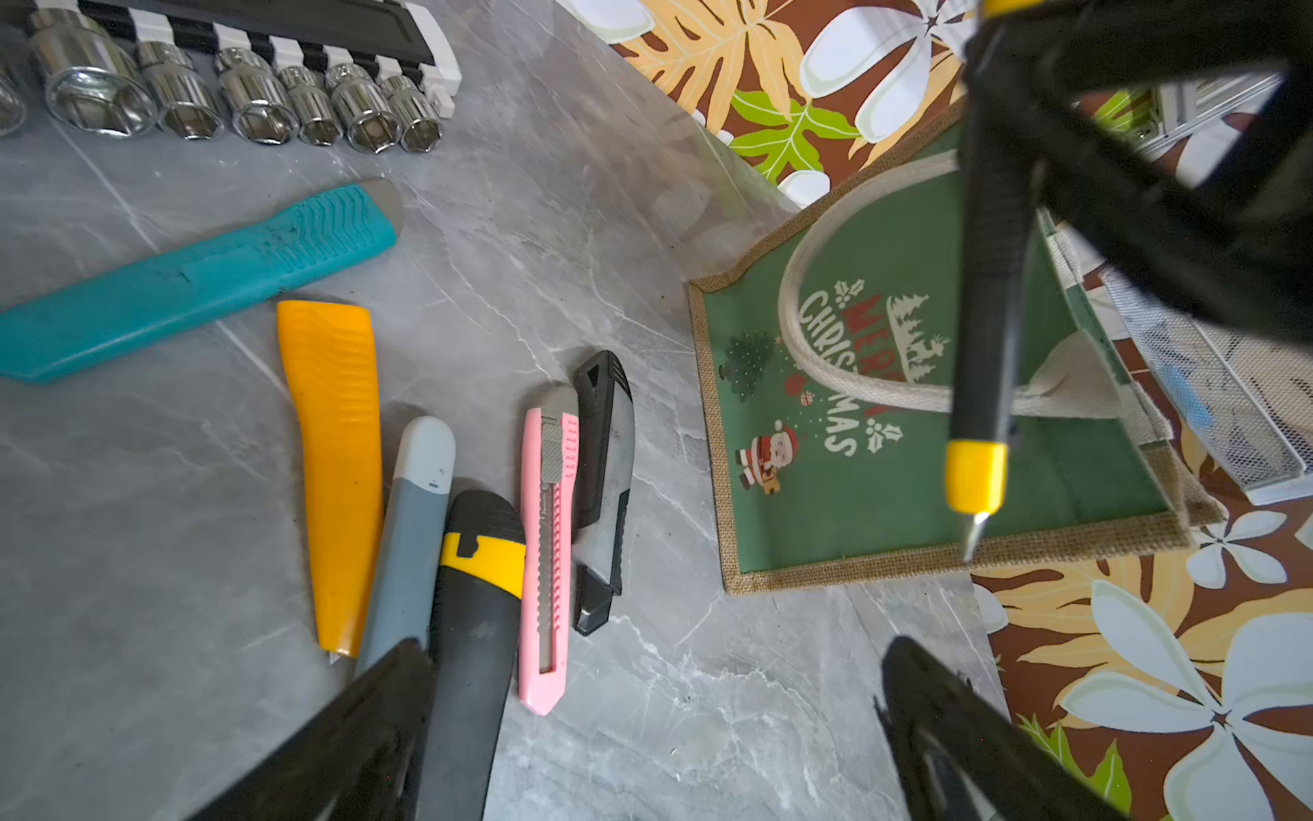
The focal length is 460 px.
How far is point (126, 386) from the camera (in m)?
0.166
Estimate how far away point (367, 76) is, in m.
0.246
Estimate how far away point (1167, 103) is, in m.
0.576
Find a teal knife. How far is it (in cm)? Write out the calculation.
Position in the image: (157, 292)
Edge pixels: (186, 247), (212, 319)
Size in pixels = √((212 - 186)² + (319 - 247)²) = 77 px
Physical size ≈ 2.8 cm
Distance from the camera = focal length × physical size / size in pixels = 460 × 2.8 / 77 = 16.7 cm
